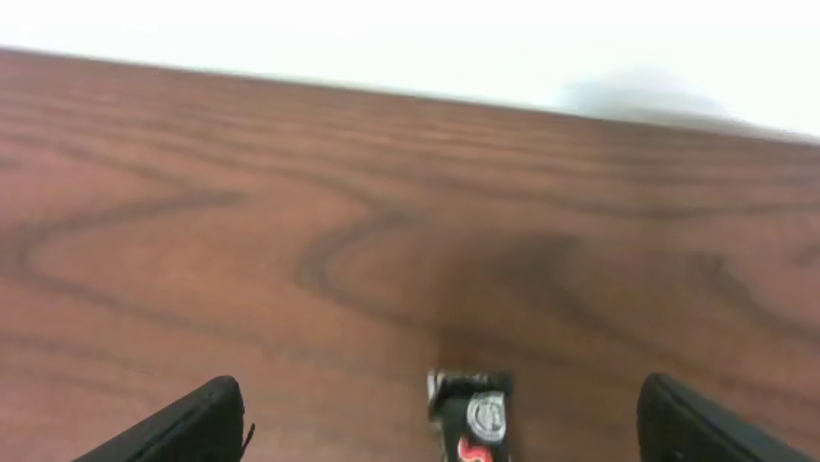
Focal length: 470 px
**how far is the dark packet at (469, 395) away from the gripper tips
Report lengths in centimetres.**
7.3

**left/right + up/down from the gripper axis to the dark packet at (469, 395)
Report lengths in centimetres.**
1.2 to the right / 4.6 down

